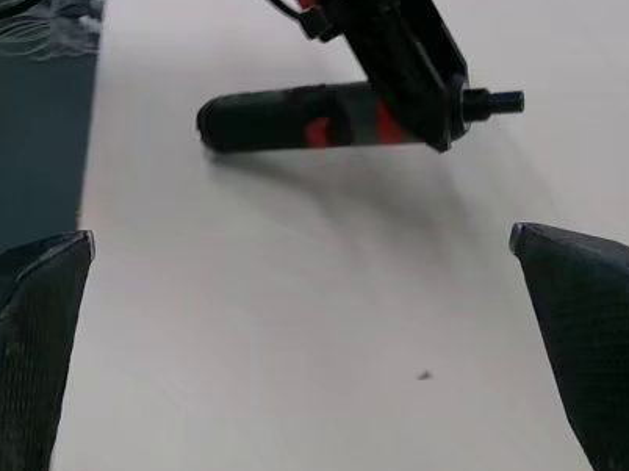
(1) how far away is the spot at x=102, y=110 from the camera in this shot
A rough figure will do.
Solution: roughly 0.39 m
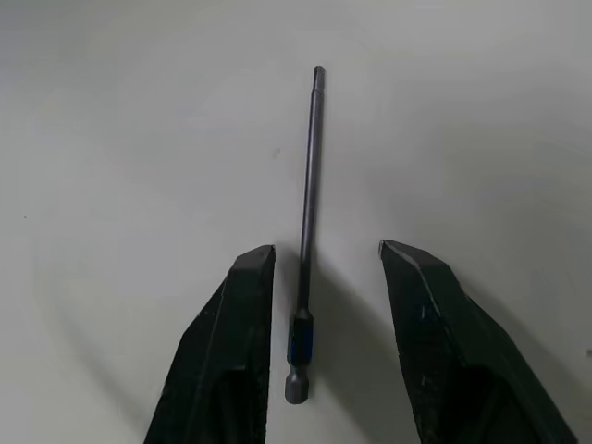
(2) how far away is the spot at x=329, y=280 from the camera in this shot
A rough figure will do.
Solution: roughly 0.11 m
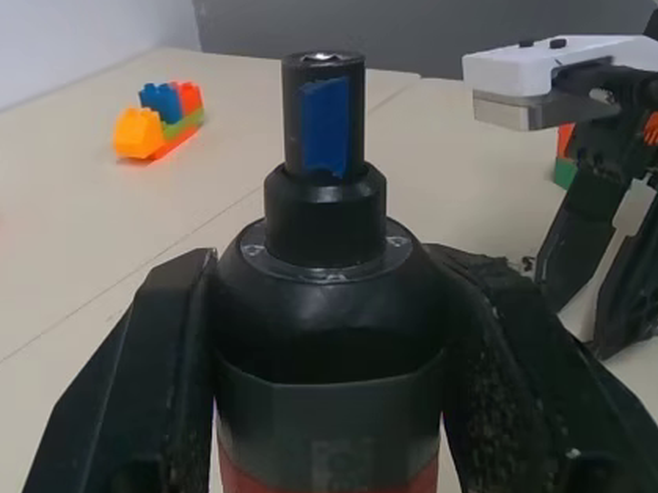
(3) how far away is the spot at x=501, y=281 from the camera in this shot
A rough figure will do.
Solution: roughly 0.08 m
